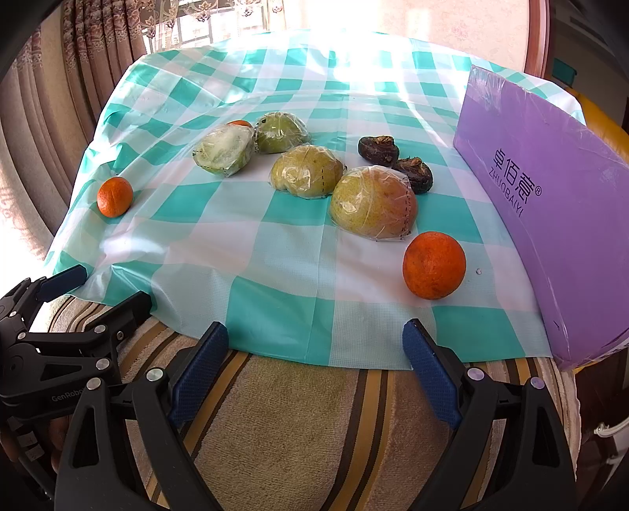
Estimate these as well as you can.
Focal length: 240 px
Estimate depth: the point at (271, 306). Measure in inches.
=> The camera is 4.7 in from the point at (271, 306).
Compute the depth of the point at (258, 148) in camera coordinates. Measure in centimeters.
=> The depth is 23.5 cm.
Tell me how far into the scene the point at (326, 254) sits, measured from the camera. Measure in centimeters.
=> 15.1 cm from the camera.
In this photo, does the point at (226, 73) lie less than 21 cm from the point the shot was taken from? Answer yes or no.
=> no
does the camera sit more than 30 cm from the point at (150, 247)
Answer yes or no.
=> no
